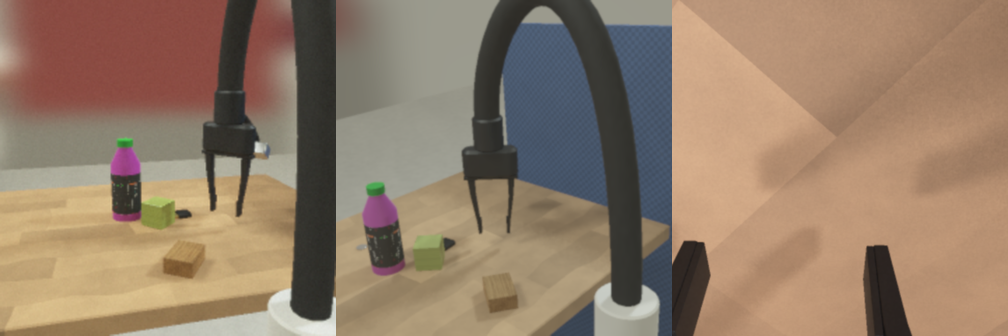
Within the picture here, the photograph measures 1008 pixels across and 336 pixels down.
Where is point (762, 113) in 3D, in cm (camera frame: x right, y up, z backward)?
(-2.3, 1.6, -13.0)

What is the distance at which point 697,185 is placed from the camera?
144mm

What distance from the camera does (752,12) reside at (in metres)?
0.11

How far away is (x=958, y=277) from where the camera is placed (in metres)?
0.17

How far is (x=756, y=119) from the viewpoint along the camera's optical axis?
13.1cm

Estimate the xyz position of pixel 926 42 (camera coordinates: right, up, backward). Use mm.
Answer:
(23, 34, -119)

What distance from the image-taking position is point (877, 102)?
0.421 feet

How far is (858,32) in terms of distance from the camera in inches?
4.60

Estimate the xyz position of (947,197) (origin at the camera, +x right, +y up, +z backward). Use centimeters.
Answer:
(3.6, -1.0, -14.8)

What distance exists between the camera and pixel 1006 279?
169 millimetres

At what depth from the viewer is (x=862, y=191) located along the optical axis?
146mm

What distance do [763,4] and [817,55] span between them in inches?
0.77

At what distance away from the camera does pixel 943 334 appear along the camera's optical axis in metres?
0.19
